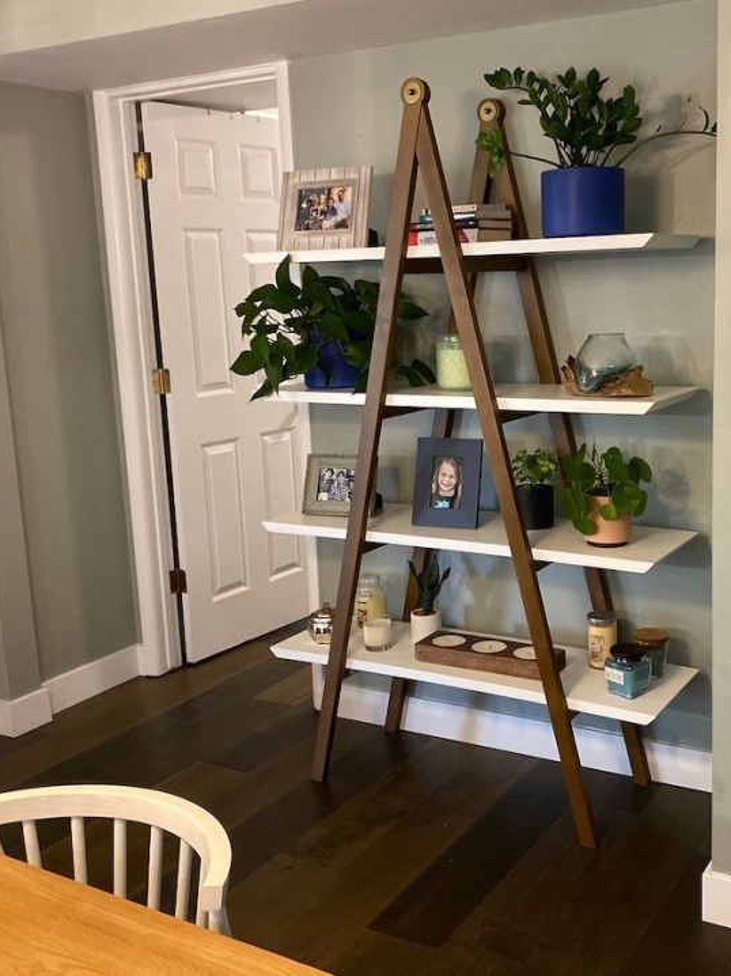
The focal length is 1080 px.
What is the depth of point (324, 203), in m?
3.092
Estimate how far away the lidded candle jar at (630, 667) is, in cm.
272.3
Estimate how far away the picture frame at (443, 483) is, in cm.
301.2
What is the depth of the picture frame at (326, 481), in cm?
328.5
